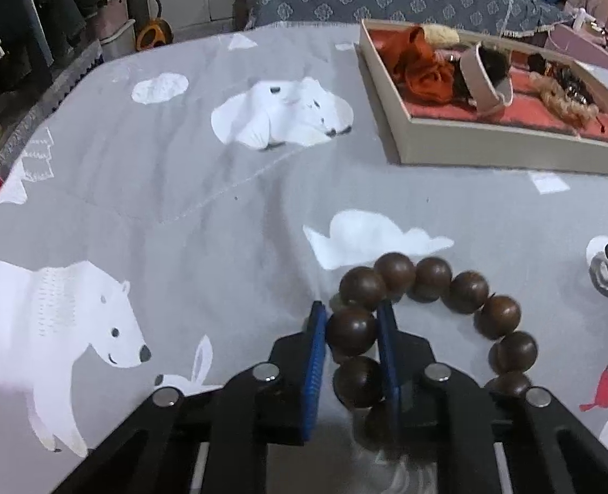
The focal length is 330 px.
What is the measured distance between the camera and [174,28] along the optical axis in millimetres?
2666

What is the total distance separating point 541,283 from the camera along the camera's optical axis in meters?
0.148

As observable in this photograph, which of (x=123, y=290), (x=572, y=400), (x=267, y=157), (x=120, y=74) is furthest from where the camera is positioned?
(x=120, y=74)

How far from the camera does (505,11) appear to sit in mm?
1181

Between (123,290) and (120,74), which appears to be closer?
(123,290)

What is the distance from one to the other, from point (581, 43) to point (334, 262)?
205.8cm

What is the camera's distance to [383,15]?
47.85 inches

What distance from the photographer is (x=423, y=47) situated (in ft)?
0.732

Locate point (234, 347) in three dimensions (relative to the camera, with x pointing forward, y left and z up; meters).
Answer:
(0.138, 0.031, -0.044)

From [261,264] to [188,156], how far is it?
4.13 inches

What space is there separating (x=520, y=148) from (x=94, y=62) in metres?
2.466

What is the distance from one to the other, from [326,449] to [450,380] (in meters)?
0.066

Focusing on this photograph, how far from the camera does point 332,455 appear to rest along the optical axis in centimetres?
10.9

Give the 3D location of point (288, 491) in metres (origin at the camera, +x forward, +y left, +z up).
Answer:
(0.101, 0.010, -0.092)

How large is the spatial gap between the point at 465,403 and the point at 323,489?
0.075m

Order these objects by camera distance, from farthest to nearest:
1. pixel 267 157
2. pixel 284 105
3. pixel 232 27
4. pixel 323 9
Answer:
1. pixel 232 27
2. pixel 323 9
3. pixel 284 105
4. pixel 267 157

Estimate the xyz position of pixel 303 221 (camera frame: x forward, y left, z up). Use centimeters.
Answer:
(17.9, 0.0, 1.4)

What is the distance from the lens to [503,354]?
0.117 meters

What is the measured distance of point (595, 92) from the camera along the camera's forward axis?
280 mm

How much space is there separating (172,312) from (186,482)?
0.100 meters

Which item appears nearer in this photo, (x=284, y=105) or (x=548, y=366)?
(x=548, y=366)

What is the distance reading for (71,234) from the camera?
0.573ft
